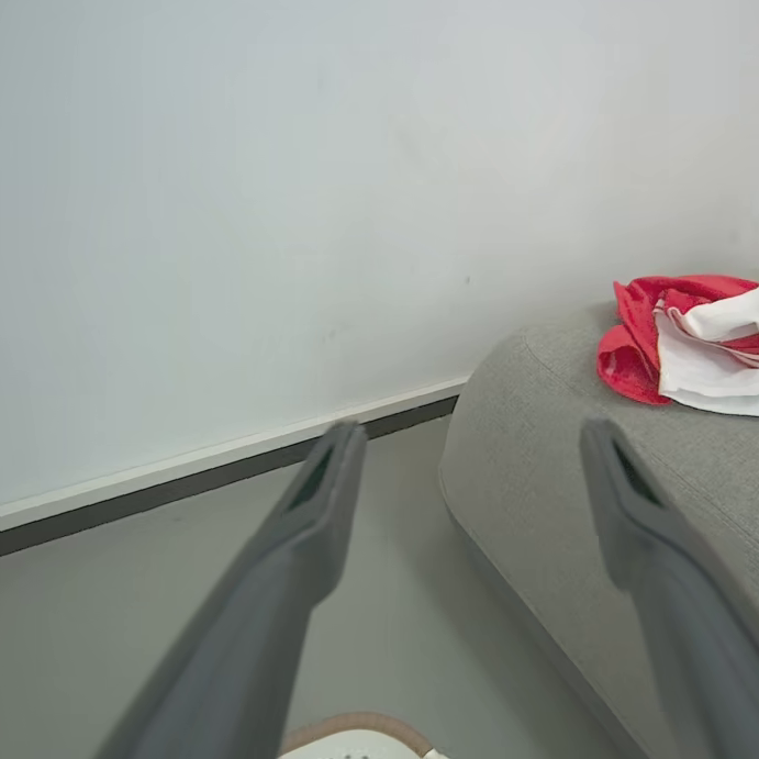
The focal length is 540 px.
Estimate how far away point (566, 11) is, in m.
0.609
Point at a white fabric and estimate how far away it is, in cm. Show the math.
Position in the image: (714, 378)
Opposite edges: (746, 292), (756, 416)
Size in pixels = √((756 − 746)² + (416 − 292)²) = 124 px
Physical size ≈ 11.2 cm
Distance from the camera = focal length × physical size ÷ size in pixels = 540 × 11.2 ÷ 124 = 48.8 cm
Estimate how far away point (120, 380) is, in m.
0.557
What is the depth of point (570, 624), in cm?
50.2
